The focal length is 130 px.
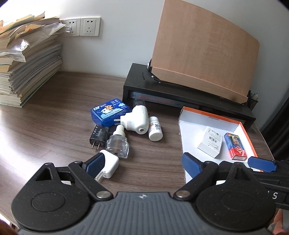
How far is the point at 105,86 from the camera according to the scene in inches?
18.49

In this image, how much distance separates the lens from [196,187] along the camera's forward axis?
6.5 cm

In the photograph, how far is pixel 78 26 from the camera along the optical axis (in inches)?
15.25

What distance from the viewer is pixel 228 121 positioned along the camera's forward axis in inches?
15.10

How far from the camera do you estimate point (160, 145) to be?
31.8 cm

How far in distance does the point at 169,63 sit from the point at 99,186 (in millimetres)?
384

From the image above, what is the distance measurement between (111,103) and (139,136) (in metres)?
0.113

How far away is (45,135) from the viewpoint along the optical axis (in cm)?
26.6

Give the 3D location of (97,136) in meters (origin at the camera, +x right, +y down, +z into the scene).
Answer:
(-0.098, 0.028, 0.274)

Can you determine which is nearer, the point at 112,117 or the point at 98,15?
the point at 112,117

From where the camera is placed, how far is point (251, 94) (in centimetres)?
46.7

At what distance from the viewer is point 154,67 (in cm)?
36.4

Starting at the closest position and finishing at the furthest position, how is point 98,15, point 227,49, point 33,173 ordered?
point 33,173, point 227,49, point 98,15

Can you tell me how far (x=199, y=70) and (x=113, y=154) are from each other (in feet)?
1.142

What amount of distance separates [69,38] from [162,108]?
491mm

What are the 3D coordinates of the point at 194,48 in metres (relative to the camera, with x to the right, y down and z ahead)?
(0.153, -0.226, 0.344)

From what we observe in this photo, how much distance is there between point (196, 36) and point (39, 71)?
21.48 inches

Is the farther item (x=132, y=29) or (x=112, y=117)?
(x=132, y=29)

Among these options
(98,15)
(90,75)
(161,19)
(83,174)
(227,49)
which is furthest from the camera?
(90,75)

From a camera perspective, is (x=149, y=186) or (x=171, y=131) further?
(x=171, y=131)

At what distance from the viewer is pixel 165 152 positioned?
30.5 cm

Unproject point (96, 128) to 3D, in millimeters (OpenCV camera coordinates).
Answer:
(-106, 12, 289)

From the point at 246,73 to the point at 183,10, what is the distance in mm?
313
